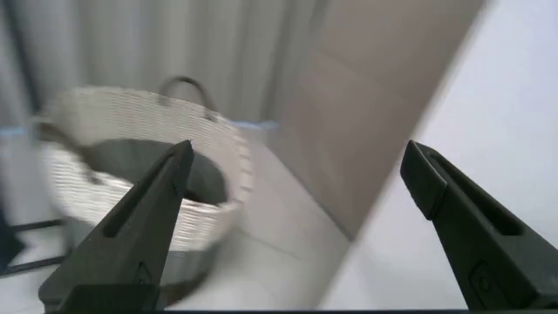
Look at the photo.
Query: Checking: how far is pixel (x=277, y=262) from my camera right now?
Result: 95.9 centimetres
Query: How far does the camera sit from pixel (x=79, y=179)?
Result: 49.5 centimetres
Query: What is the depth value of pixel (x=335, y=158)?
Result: 119.2 centimetres
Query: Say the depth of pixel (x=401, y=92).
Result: 95.4 centimetres
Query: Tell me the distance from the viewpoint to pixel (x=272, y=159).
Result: 142.9 centimetres
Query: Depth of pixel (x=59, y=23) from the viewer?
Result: 99.1 centimetres
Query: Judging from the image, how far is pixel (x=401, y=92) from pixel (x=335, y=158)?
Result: 37.1 centimetres
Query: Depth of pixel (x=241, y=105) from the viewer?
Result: 160.8 centimetres
